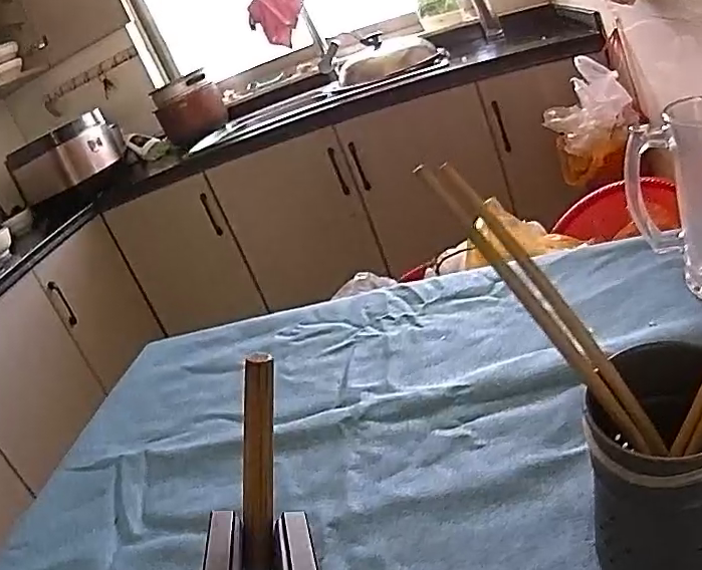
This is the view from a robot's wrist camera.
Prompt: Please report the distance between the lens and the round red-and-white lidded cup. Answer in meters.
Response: Not in the image

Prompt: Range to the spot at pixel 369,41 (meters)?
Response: 1.65

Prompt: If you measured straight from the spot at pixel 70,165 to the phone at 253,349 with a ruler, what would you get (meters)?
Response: No phone visible

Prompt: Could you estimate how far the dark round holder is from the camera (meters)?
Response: 0.22

